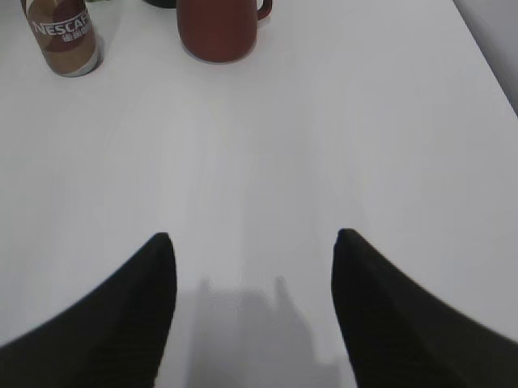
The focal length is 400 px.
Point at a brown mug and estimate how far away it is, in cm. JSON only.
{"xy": [218, 28], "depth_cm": 35.3}
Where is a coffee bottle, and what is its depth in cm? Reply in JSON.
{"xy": [60, 23], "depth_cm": 32.5}
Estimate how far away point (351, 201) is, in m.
0.30
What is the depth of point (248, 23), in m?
0.37
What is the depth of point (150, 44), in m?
0.41
